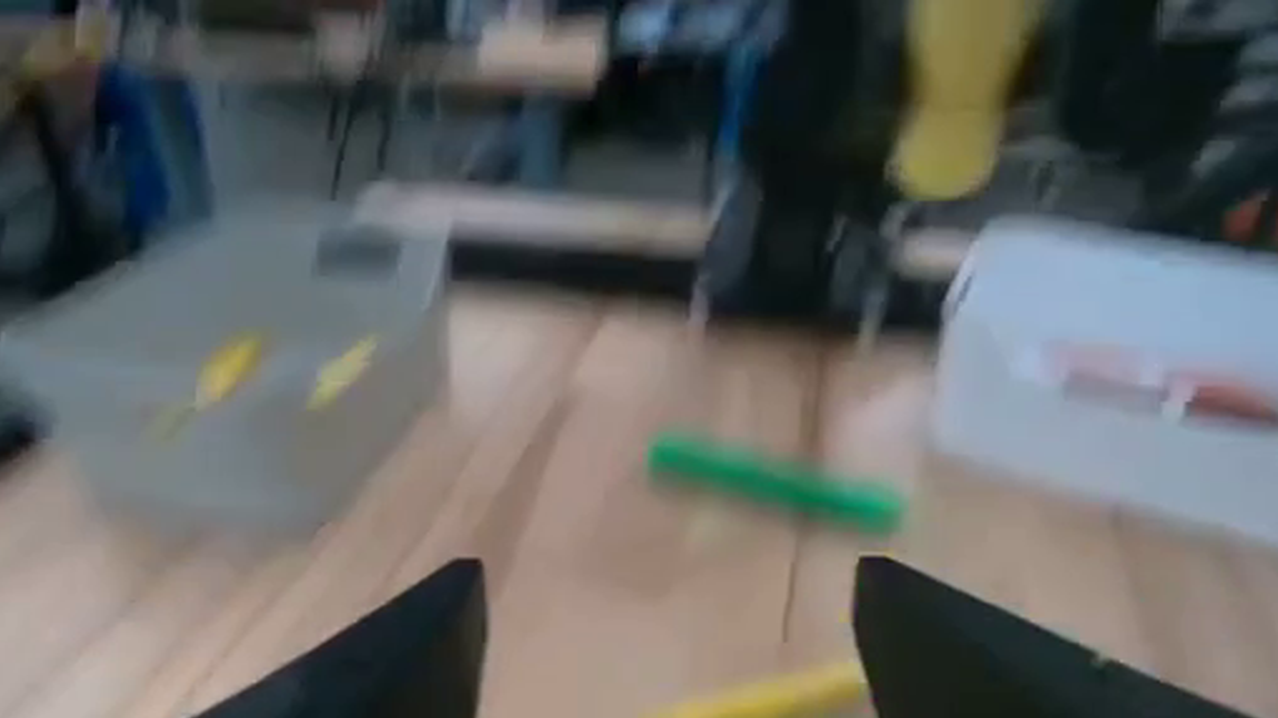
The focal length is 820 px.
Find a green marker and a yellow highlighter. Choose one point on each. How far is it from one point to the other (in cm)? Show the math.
Green marker: pixel (689, 460), depth ≈ 39.0 cm
Yellow highlighter: pixel (794, 699), depth ≈ 28.0 cm
Difference across the image ≈ 8.6 cm
Depth difference = 39.0 - 28.0 = 11.0 cm
Straight-line distance = sqrt(difference across the image^2 + depth difference^2) = sqrt(8.6^2 + 11.0^2) = 14.0 cm
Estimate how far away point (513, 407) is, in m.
0.454
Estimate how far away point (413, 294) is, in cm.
47.4
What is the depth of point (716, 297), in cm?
53.0
